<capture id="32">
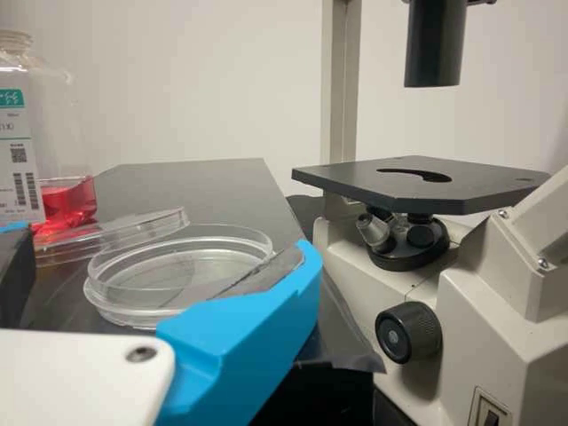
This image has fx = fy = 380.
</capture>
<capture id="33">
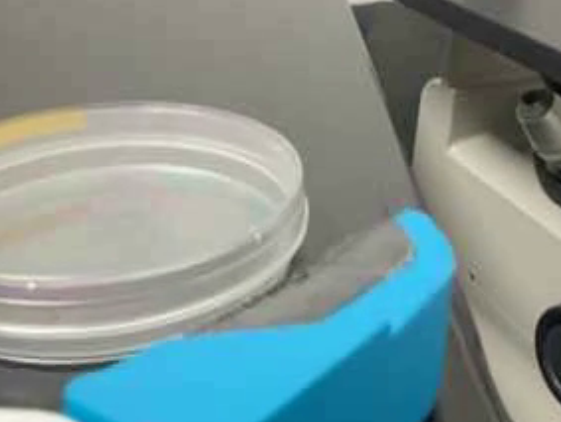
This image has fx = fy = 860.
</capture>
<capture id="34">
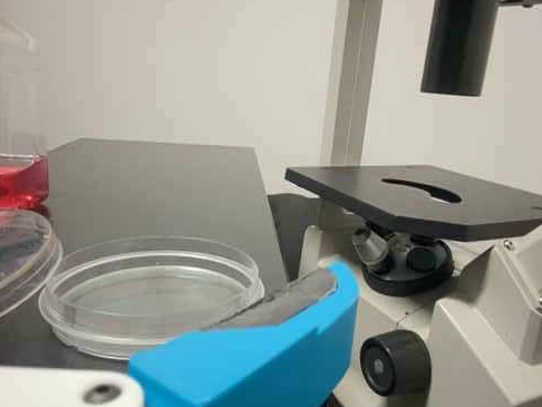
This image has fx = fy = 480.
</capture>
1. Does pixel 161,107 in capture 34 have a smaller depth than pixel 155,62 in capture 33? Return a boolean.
False
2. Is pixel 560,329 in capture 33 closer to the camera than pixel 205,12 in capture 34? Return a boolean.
True
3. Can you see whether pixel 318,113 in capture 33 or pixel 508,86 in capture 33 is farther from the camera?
pixel 508,86 in capture 33
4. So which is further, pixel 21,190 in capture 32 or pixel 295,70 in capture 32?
pixel 295,70 in capture 32
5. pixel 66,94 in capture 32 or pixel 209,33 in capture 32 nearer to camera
pixel 66,94 in capture 32
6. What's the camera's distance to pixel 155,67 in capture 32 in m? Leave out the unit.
0.840
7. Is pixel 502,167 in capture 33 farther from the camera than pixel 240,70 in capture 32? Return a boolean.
False
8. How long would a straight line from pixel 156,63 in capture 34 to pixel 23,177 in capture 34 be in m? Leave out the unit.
0.618
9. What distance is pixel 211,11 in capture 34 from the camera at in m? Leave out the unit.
0.868
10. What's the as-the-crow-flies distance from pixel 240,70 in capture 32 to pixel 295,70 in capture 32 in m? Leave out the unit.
0.116
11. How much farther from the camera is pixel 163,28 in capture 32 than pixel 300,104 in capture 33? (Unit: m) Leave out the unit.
0.509
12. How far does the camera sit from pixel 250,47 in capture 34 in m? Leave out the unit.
0.880
